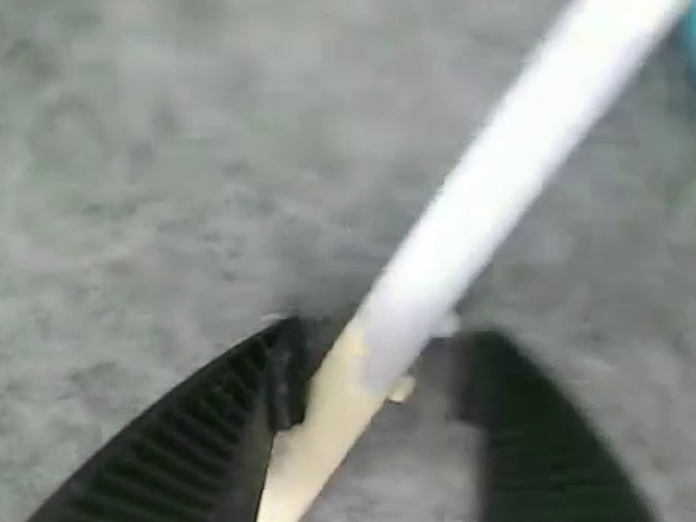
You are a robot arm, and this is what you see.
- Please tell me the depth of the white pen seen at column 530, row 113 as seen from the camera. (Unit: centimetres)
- 9.1cm.
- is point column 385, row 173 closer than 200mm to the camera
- Yes.
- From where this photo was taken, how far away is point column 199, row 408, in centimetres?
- 10.3cm.
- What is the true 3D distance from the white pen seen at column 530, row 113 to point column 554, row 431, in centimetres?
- 4.5cm.
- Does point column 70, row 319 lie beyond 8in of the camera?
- No.
